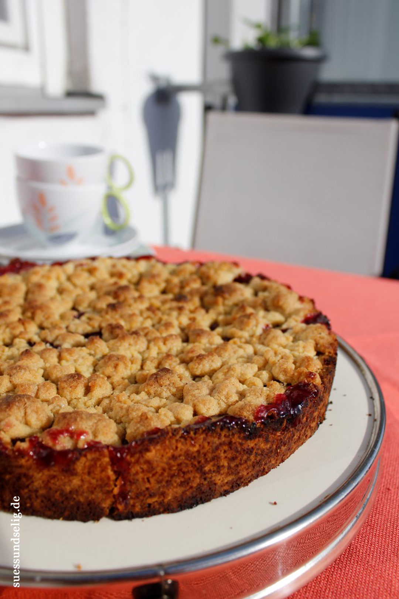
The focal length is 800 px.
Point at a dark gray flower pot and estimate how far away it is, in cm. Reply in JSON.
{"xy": [274, 77], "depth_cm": 165.0}
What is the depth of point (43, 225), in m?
0.786
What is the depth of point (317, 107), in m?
1.823
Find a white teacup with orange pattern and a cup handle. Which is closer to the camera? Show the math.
White teacup with orange pattern: at (67, 189), depth ~ 77.9 cm
Cup handle: at (107, 212), depth ~ 87.6 cm
Compare the depths: 77.9 < 87.6
Closer to the camera: white teacup with orange pattern
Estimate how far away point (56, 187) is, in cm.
77.8
